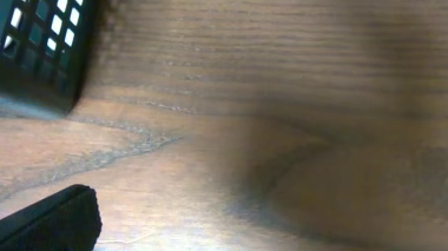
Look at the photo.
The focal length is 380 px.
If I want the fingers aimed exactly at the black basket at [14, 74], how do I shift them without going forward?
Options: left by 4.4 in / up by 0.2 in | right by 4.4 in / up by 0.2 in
left by 4.4 in / up by 0.2 in
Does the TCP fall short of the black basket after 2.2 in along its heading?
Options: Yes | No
Yes
